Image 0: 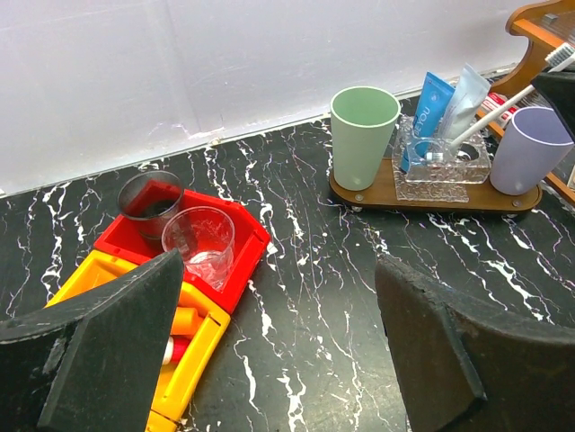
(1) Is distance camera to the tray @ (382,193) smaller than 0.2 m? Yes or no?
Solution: No.
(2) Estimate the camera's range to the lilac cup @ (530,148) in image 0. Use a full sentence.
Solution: The depth of the lilac cup @ (530,148) in image 0 is 0.430 m.
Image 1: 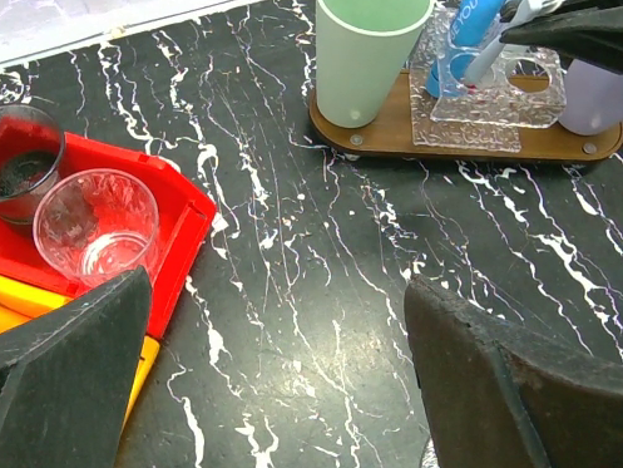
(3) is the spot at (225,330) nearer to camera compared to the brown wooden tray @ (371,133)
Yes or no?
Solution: Yes.
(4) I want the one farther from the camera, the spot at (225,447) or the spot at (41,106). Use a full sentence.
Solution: Of the spot at (225,447) and the spot at (41,106), the one with the larger depth is the spot at (41,106).
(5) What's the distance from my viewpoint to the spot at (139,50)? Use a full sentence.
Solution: The range from the camera to the spot at (139,50) is 0.514 m.
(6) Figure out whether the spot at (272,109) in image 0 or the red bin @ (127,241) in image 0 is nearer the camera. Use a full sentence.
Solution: In the comparison between the red bin @ (127,241) in image 0 and the spot at (272,109) in image 0, the closer to the camera is the red bin @ (127,241) in image 0.
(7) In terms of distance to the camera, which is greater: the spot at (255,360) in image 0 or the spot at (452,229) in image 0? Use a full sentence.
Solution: Seen from the camera, of the spot at (255,360) in image 0 and the spot at (452,229) in image 0 the further one is the spot at (452,229) in image 0.
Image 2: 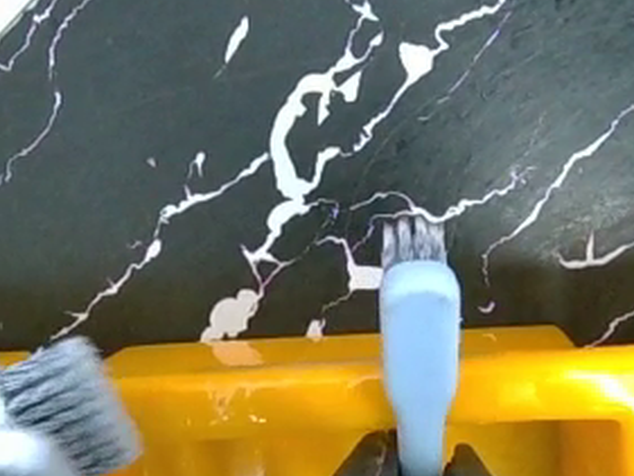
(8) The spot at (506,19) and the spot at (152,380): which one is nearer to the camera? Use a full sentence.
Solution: Checking the spot at (506,19) against the spot at (152,380), the one with less depth is the spot at (152,380).
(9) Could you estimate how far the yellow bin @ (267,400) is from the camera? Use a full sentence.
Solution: Along the camera's viewing axis, the yellow bin @ (267,400) is 0.127 m out.
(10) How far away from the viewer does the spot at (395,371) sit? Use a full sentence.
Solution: In this image, the depth of the spot at (395,371) is roughly 0.116 m.
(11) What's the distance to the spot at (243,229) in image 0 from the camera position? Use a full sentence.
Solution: The range from the camera to the spot at (243,229) in image 0 is 0.467 m.
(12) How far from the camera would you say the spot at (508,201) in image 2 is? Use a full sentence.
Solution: The camera is separated from the spot at (508,201) in image 2 by 0.197 m.
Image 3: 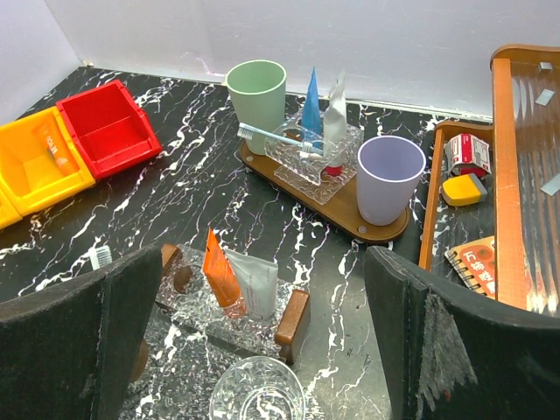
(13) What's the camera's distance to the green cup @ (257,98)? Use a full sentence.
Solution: The green cup @ (257,98) sits 0.469 m from the camera.
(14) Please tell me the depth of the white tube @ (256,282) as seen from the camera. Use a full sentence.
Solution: The range from the camera to the white tube @ (256,282) is 0.311 m.
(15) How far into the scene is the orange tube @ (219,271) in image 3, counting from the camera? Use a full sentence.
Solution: Seen from the camera, the orange tube @ (219,271) in image 3 lies at a depth of 0.329 m.
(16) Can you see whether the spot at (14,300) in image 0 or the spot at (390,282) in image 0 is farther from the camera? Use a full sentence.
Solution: Depth comparison of the spot at (14,300) in image 0 and the spot at (390,282) in image 0: the farther is the spot at (14,300) in image 0.
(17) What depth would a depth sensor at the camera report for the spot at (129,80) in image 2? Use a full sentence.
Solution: The depth of the spot at (129,80) in image 2 is 0.207 m.
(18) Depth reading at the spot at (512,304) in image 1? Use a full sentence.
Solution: The spot at (512,304) in image 1 appears at a camera distance of 0.432 m.
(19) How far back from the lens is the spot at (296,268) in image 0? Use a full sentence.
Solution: The distance between the camera and the spot at (296,268) in image 0 comes out to 0.479 m.
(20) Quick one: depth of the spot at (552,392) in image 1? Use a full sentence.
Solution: The spot at (552,392) in image 1 is at a depth of 0.070 m.
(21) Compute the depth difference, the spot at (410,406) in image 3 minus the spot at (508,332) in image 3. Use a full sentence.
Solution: Relative to the spot at (508,332) in image 3, the spot at (410,406) in image 3 is further back by 0.041 m.
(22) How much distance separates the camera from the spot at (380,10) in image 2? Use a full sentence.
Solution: The distance between the lens and the spot at (380,10) in image 2 is 0.198 m.
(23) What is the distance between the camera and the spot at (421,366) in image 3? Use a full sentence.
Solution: The spot at (421,366) in image 3 lies at roughly 0.092 m from the camera.
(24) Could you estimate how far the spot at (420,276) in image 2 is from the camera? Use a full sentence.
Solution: The distance between the lens and the spot at (420,276) in image 2 is 0.112 m.
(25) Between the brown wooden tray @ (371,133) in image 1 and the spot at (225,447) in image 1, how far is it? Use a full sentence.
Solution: The vector from the spot at (225,447) in image 1 to the brown wooden tray @ (371,133) in image 1 has a length of 0.295 m.
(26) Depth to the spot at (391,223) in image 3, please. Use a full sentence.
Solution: The spot at (391,223) in image 3 sits 0.471 m from the camera.
